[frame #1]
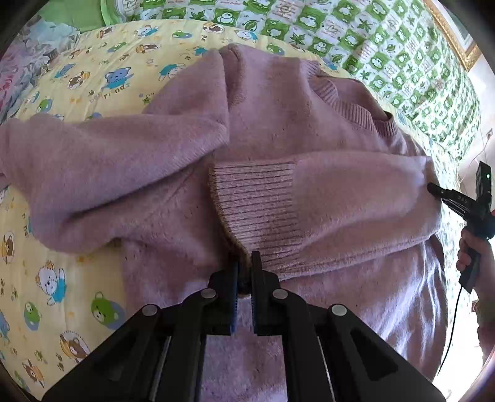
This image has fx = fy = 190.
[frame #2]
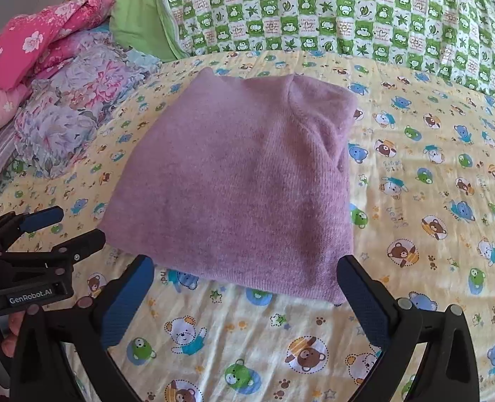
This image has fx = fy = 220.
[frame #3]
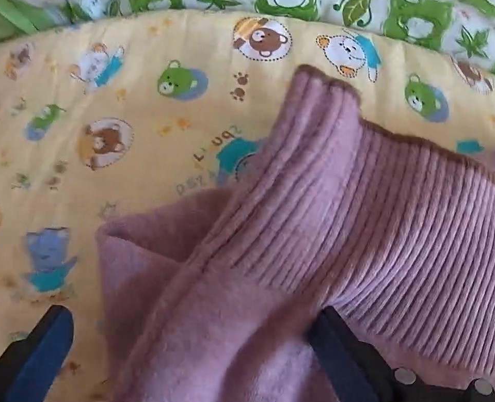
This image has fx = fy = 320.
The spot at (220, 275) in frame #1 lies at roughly 0.094 m from the camera.
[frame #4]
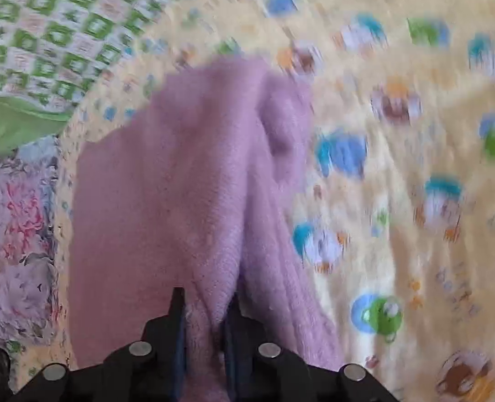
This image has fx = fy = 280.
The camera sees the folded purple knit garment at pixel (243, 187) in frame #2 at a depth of 0.156 m.
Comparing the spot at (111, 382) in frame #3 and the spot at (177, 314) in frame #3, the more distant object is the spot at (111, 382) in frame #3.
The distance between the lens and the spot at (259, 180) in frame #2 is 0.154 m.
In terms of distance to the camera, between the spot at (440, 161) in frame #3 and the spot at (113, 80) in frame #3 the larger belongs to the spot at (113, 80) in frame #3.
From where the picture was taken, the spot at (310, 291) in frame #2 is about 0.127 m away.
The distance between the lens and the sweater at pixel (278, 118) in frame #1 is 0.151 m.
